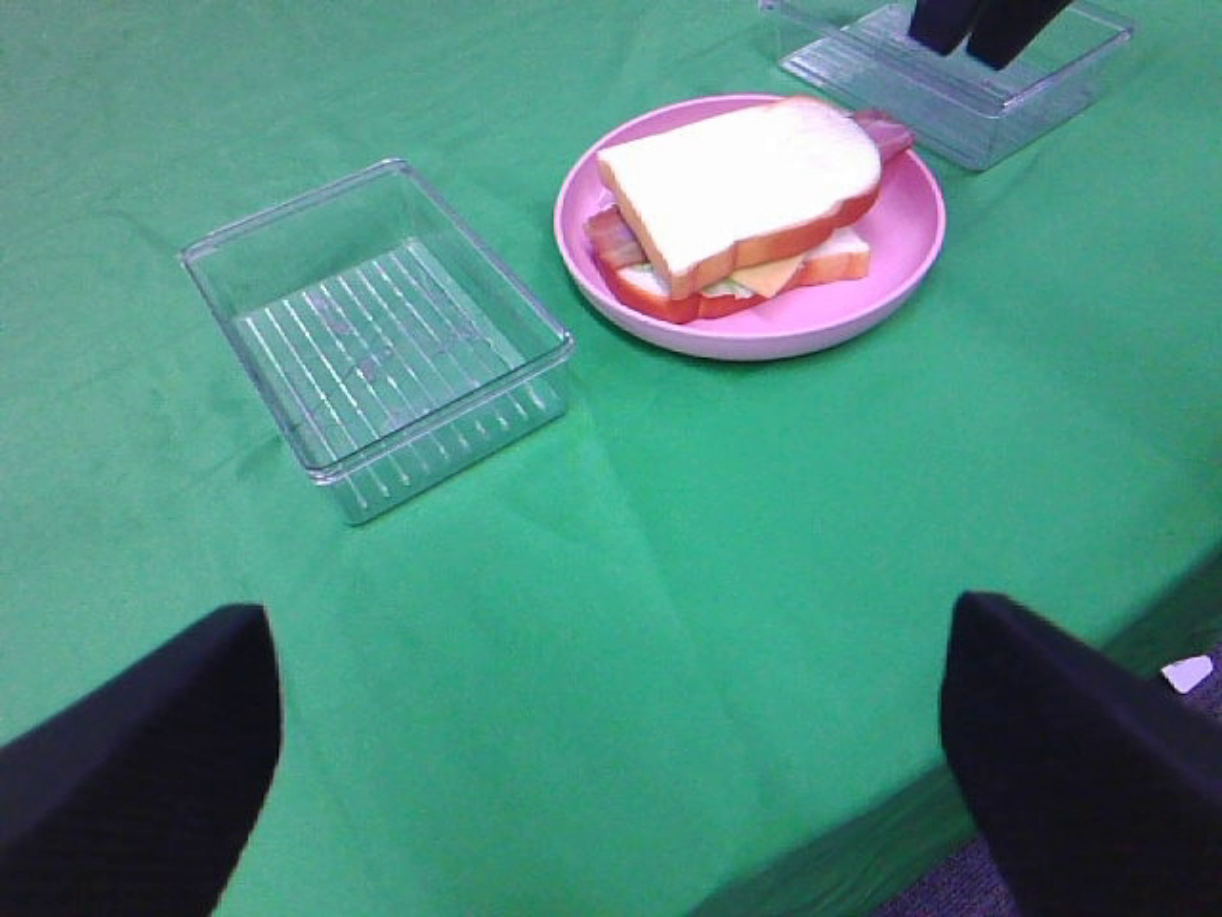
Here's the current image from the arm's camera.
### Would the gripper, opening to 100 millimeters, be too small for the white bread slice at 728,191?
yes

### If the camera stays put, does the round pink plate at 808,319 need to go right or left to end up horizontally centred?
left

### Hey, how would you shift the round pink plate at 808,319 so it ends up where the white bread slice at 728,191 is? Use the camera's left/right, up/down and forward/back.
42 millimeters to the left; 67 millimeters up; 0 millimeters back

